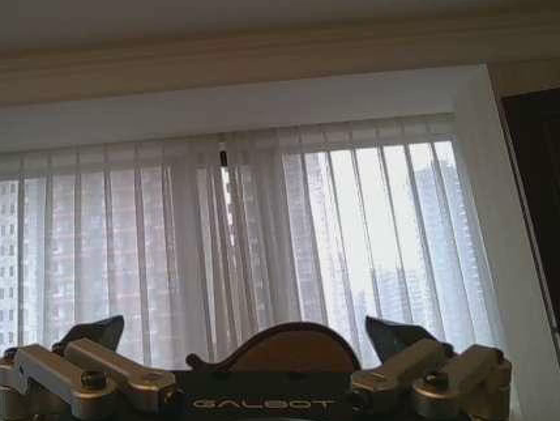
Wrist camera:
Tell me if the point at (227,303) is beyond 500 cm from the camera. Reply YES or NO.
NO
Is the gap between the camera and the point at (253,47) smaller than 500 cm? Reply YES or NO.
YES
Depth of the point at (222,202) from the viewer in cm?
Depth: 326 cm.
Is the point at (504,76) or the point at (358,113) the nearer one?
The point at (504,76) is closest.
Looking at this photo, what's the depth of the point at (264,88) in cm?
Estimated at 256 cm.
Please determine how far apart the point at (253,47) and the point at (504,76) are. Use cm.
Somewhere around 124 cm.
